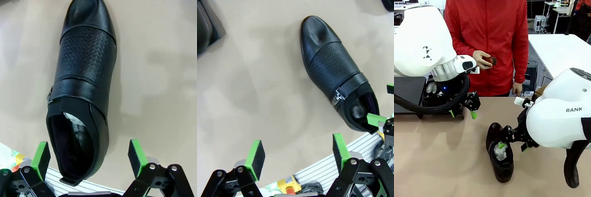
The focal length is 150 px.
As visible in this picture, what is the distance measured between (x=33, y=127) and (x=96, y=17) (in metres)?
0.251

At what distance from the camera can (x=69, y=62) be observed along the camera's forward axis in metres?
0.170

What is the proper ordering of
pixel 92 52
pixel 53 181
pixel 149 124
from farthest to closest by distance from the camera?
pixel 53 181
pixel 149 124
pixel 92 52

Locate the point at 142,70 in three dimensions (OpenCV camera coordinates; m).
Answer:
(0.065, -0.040, 0.207)

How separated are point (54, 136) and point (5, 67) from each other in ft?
0.770

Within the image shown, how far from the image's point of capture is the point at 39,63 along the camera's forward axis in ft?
0.852

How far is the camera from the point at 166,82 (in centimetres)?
20.0

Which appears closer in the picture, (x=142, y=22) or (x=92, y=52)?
(x=92, y=52)

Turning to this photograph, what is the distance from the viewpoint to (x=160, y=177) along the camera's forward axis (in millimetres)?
86

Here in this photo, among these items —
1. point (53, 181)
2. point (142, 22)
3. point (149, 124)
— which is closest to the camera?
point (142, 22)

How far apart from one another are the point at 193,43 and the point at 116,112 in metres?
0.160

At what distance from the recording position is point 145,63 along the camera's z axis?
8.03 inches

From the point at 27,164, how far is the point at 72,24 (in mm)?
176

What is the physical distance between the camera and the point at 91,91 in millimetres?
159

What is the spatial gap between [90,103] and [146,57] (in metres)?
0.111

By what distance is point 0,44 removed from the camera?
0.937ft

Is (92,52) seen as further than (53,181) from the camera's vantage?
No

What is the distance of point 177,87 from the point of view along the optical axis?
0.196m

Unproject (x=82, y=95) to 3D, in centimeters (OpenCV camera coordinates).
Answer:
(-1.6, -0.3, 15.4)

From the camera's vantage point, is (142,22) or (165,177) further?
(142,22)

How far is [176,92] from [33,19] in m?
0.285

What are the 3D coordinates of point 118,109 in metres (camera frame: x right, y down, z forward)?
(0.032, 0.017, 0.231)

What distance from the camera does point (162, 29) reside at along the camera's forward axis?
18.5 centimetres
